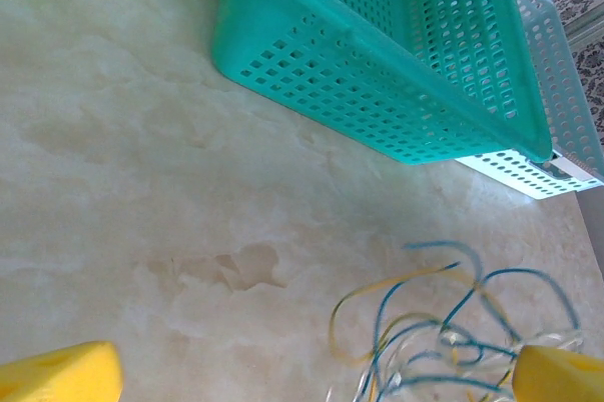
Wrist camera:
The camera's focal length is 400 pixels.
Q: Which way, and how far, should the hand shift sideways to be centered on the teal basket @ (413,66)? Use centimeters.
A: Around 4.7 cm to the right.
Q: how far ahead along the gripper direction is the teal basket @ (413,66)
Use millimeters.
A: 139 mm forward.
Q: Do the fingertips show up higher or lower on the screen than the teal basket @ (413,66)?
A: The fingertips are lower in the photo.
